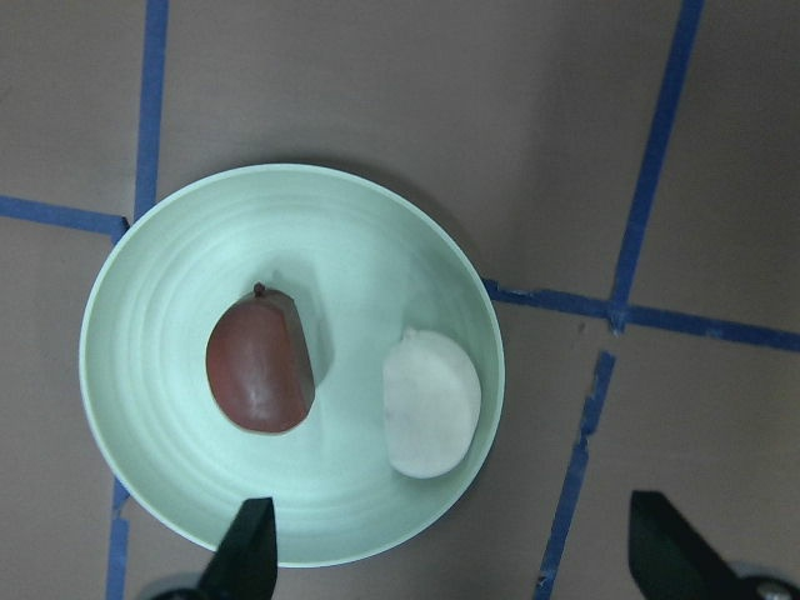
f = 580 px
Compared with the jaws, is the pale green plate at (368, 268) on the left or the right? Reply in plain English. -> Aligning the TCP with the pale green plate requires a shift to the left.
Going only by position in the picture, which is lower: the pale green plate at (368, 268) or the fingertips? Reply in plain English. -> In the picture, the fingertips appear lower than the pale green plate at (368, 268).
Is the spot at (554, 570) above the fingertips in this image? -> No.
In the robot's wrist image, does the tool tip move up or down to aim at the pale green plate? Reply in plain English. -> For the fingers to point right at the pale green plate, the wrist-cam view says move up.
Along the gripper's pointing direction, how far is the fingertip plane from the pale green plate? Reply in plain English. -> Moving straight along its axis, the tool tip reaches the level of the pale green plate after 0.131 meters.
